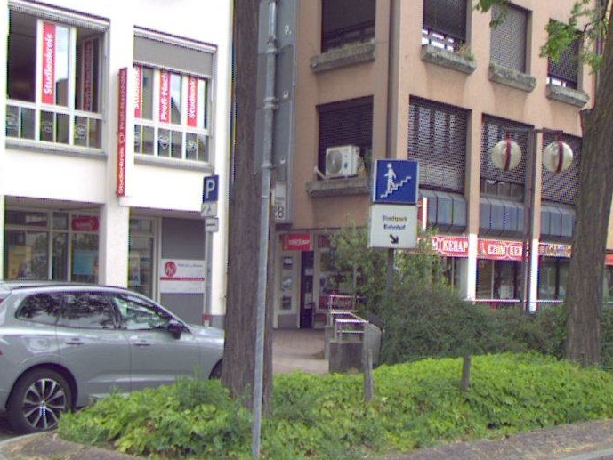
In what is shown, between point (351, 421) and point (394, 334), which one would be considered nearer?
point (351, 421)

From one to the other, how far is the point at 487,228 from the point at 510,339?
12.4 metres

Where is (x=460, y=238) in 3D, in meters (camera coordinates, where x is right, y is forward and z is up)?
(4.23, 25.07, -0.28)

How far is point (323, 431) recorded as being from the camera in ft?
24.9

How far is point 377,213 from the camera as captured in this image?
599 inches

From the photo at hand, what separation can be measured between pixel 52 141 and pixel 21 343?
1056cm

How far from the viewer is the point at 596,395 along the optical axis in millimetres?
10006

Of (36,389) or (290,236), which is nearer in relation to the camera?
(36,389)

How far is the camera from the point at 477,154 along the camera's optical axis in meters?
25.6

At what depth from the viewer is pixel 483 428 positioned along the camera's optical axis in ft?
27.6

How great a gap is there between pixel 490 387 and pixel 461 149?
1654 centimetres

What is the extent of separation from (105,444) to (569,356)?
6691 mm

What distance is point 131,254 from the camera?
2361cm

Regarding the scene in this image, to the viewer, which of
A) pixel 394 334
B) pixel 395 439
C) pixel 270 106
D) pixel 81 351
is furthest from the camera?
pixel 394 334

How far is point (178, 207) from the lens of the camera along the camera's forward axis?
21664 millimetres

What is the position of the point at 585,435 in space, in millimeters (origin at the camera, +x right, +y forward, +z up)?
(2742, 8860, -1967)

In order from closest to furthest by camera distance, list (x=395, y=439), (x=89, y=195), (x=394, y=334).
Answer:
(x=395, y=439) < (x=394, y=334) < (x=89, y=195)

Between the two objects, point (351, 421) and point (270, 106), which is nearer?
point (270, 106)

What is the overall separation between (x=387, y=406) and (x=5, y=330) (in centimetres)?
414

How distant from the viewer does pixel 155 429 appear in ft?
23.8

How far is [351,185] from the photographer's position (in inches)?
945

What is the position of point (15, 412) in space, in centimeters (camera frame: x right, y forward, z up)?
(-315, 923, -189)

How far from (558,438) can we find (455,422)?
3.27 feet
